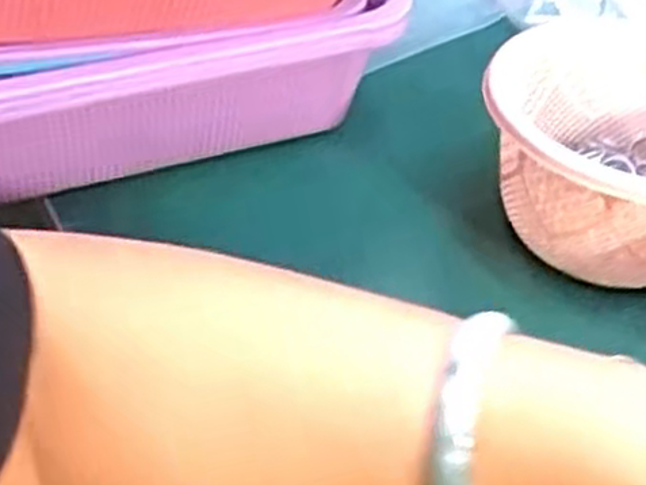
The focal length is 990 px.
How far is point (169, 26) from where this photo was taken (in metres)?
0.48

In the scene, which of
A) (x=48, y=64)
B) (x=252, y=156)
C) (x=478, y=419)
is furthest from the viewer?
(x=252, y=156)

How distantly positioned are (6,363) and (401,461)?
0.11 metres

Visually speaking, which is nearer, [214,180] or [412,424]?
[412,424]

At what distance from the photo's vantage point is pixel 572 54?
20.87 inches

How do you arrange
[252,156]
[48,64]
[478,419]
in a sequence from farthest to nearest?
[252,156], [48,64], [478,419]

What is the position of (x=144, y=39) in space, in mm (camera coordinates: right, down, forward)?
(-86, -97, 471)

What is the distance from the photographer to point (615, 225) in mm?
453

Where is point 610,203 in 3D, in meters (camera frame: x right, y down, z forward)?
(0.129, -0.017, 0.442)

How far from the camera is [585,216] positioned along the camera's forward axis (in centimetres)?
45.3

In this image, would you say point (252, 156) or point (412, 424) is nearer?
point (412, 424)

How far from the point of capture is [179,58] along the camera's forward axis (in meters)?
0.47

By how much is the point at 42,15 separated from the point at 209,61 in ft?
0.26

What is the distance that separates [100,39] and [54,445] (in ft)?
0.80

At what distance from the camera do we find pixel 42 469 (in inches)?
11.43

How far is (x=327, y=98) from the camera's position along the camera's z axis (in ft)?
1.80

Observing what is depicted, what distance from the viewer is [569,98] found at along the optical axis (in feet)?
1.78

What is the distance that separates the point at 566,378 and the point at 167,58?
274 millimetres

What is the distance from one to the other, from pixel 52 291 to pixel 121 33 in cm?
22.5

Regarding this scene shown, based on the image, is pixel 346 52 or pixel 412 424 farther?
pixel 346 52

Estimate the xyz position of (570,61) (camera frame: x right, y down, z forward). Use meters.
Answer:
(0.134, -0.098, 0.532)

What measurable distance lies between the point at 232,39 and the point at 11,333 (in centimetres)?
25.0

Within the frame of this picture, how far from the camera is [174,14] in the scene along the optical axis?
47.6 cm
